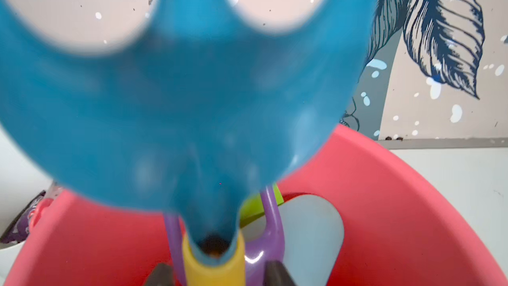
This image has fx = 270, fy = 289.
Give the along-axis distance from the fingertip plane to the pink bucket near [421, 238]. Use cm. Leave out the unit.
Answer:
2.9
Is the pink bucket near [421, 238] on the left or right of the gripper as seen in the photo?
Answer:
right
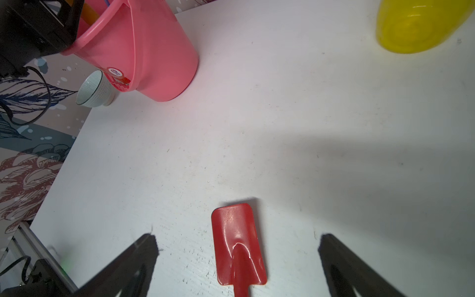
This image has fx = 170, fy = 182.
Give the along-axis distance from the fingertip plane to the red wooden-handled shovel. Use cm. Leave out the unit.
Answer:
8.5
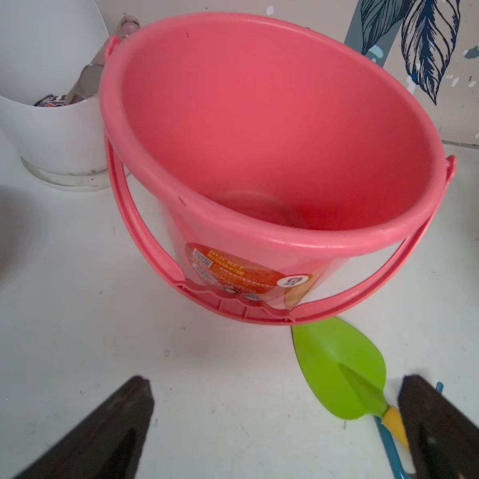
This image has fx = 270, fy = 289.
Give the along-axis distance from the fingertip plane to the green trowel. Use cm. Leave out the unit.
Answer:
11.6
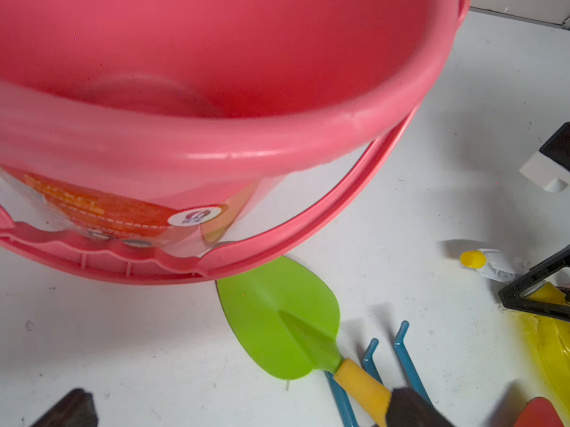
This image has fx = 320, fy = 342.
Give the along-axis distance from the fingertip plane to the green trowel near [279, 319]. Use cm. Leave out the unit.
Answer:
11.5
